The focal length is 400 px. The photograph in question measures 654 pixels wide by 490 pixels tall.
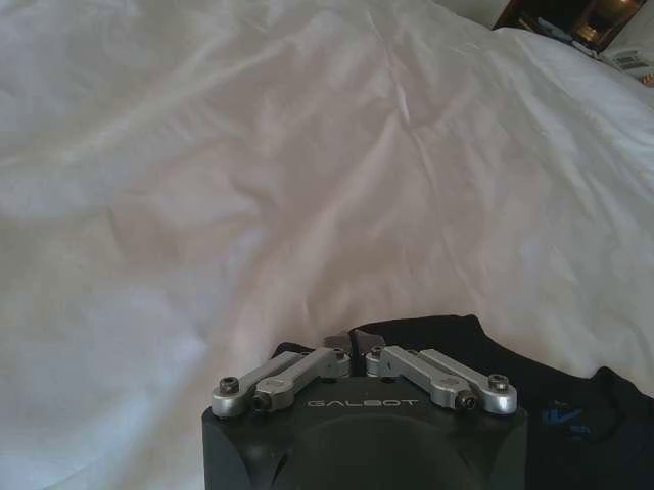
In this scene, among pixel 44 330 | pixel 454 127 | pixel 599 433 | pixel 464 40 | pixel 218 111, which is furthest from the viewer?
pixel 464 40

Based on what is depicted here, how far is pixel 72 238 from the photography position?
0.800ft

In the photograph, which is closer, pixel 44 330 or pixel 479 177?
pixel 44 330

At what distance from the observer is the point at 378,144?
0.488 meters

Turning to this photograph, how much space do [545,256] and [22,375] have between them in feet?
1.614

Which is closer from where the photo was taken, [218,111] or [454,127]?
[218,111]

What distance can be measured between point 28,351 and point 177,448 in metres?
0.085

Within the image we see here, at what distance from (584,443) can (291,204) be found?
285 mm

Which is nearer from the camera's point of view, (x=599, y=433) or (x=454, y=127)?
(x=599, y=433)

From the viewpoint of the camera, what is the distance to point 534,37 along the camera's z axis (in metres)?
1.308

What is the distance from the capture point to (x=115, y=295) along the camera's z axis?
23.0 centimetres

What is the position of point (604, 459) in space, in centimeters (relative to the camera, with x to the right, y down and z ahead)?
(18.9, 14.3, 27.3)

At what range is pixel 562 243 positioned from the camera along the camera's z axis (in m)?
0.509

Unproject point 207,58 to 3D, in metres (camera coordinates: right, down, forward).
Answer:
(-0.139, -0.223, 0.466)

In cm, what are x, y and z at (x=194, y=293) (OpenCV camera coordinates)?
(-8.5, 2.8, 25.8)

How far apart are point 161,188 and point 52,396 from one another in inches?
6.66

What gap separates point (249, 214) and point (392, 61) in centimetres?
50.3

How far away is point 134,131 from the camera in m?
0.336

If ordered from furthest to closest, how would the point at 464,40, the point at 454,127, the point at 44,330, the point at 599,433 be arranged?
the point at 464,40, the point at 454,127, the point at 599,433, the point at 44,330

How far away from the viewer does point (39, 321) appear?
0.662ft

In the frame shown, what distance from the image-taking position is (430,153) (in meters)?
0.526

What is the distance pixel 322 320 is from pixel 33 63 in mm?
323

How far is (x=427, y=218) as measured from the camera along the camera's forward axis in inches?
16.71
